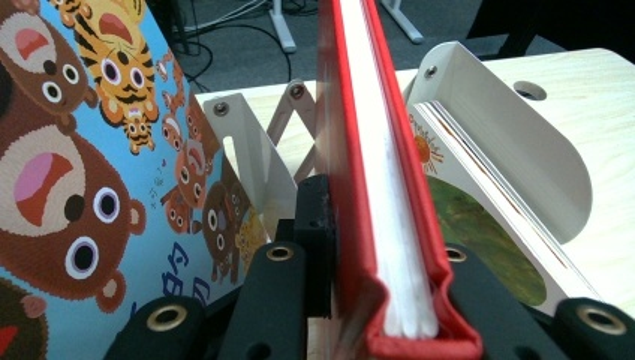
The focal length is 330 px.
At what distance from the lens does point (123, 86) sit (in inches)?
4.62

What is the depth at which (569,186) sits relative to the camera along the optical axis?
0.170m

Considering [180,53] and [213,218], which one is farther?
[180,53]

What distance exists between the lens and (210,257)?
6.85 inches

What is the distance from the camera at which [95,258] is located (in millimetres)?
95

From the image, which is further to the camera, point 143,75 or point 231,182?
point 231,182

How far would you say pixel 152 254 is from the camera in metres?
0.122

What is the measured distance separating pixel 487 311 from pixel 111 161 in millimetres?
114

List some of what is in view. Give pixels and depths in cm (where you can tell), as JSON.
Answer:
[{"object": "red book", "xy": [375, 186]}, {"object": "rack", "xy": [508, 150], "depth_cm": 20.1}]

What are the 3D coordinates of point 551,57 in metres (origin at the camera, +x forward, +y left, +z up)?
(0.563, -0.409, 0.214)

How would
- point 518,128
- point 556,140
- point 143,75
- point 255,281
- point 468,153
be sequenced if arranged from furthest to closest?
point 468,153, point 518,128, point 556,140, point 143,75, point 255,281

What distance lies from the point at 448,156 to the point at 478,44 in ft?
6.607

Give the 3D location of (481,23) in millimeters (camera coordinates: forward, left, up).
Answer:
(1532, -778, 745)

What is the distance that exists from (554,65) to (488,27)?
47.99 inches

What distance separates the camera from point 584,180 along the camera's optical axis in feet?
0.533

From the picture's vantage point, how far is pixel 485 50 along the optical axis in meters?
1.829

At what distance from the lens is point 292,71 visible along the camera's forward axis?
1578 millimetres

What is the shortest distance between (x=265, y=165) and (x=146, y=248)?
104mm
